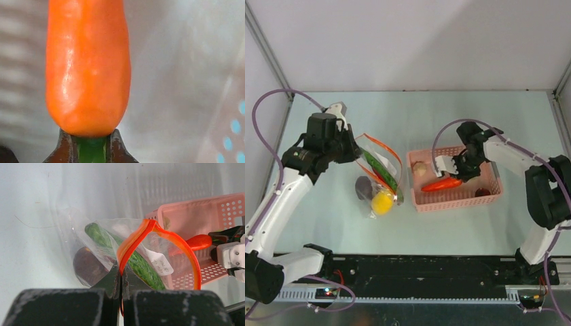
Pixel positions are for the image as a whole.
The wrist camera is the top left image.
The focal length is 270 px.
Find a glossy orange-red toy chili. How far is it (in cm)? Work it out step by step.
Position in the image: (88, 43)
Opposite edges: (46, 43), (129, 43)
Span in the image = 129 - 46 = 83 px
Physical span ≈ 3.5 cm
Distance from the camera = focal length · physical span / span in the image = 270 · 3.5 / 83 = 11.4 cm
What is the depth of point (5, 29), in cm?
14.8
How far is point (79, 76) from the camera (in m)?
0.107
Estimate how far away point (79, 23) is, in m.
0.103
